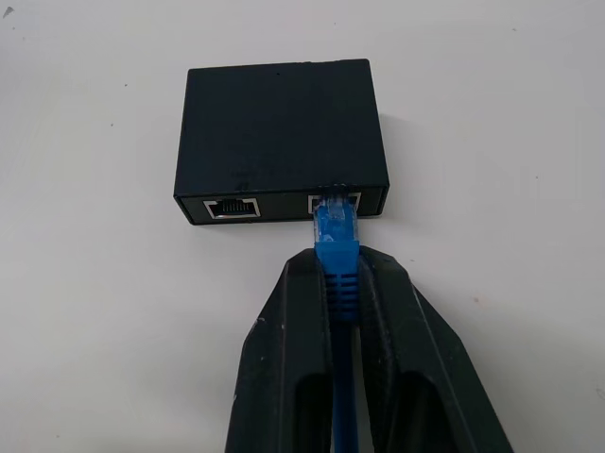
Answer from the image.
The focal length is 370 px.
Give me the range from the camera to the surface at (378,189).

9.6 cm

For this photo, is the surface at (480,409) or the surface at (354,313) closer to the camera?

the surface at (480,409)

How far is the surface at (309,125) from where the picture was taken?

10.2 cm

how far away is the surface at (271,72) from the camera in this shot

10.9 cm

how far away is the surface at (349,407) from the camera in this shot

8.1 cm

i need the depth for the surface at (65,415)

9.6 cm

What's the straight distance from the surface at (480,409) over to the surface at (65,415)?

10.0 cm

